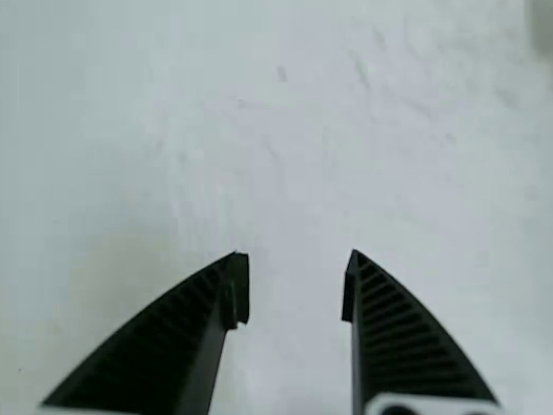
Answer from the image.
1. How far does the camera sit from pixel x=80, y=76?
Looks like 0.293 m.
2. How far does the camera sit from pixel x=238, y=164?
Looks like 0.252 m.
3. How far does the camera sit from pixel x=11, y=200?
Looks like 0.289 m.
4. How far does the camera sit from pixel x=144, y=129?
Looks like 0.273 m.
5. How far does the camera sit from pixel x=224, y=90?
Looks like 0.263 m.
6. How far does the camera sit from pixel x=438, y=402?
Looks like 0.078 m.
